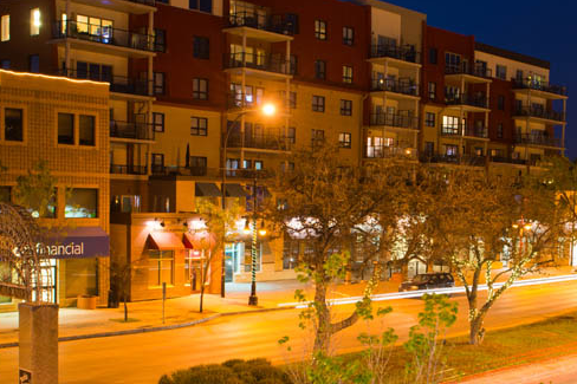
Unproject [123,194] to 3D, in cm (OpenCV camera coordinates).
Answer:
(-1012, 25, 5120)

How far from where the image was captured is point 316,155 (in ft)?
74.4

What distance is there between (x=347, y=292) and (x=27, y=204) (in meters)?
20.0

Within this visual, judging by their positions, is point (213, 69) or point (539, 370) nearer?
point (539, 370)

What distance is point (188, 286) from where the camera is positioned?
48615 mm

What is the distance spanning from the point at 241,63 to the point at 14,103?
2126 cm

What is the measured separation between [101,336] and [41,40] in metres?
21.7

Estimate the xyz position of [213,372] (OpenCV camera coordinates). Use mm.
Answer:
(-2049, 4989, 21825)

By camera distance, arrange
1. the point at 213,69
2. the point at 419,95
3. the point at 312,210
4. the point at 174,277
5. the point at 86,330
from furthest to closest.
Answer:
the point at 419,95 > the point at 213,69 > the point at 174,277 > the point at 86,330 > the point at 312,210

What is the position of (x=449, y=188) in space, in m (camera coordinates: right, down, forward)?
(5.48, -0.13, 26.49)

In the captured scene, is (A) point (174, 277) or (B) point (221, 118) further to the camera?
(B) point (221, 118)

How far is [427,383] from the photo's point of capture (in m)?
9.22

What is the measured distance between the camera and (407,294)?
50.1 m

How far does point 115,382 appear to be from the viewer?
25.2m

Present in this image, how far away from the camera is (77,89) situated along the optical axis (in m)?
42.9

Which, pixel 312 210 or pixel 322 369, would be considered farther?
pixel 312 210

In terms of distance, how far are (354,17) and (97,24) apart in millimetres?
24932

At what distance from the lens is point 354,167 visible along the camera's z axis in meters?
23.9

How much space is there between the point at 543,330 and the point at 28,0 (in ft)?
116

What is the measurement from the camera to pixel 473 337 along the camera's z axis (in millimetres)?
29346

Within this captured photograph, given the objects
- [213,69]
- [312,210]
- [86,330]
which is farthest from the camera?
[213,69]

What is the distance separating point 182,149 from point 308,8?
17.1 meters

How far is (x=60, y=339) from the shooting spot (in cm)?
3344
